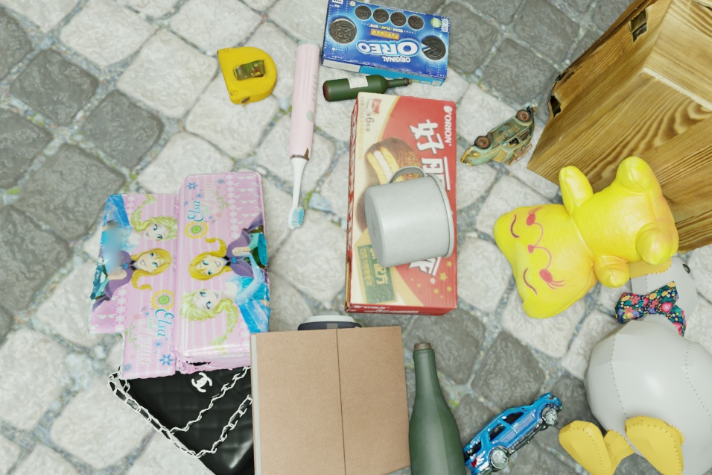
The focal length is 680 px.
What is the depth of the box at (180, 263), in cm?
64.3
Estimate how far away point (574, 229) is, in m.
0.685
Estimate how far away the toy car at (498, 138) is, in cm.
80.1
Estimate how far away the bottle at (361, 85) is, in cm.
79.6
